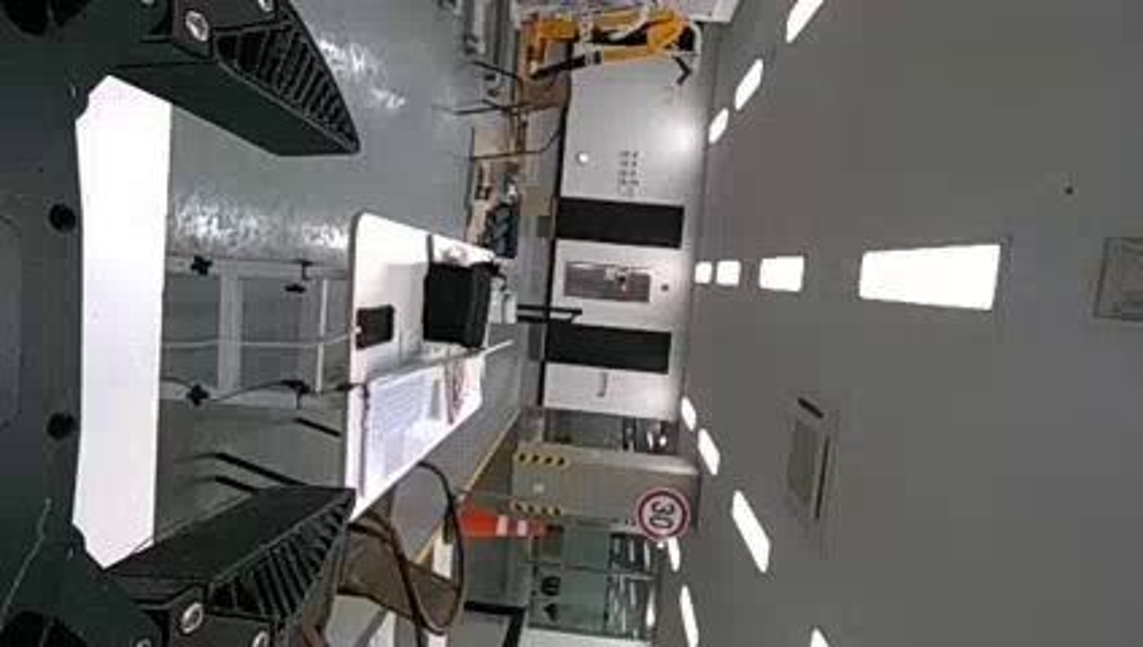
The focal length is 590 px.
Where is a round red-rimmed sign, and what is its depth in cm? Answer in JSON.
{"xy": [661, 508], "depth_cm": 530.3}
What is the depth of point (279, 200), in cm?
202.5
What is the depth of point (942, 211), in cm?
275.5
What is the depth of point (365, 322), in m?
1.122
